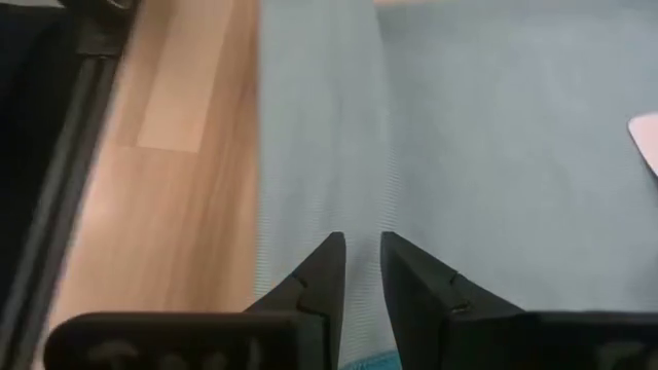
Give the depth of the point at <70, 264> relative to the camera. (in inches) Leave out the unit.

6

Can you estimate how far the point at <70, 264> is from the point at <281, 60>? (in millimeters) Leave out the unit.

142

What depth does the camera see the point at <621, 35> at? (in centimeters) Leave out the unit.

16

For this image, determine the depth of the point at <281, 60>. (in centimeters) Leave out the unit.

17

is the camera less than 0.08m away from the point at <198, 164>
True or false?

false

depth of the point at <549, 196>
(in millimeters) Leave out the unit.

147

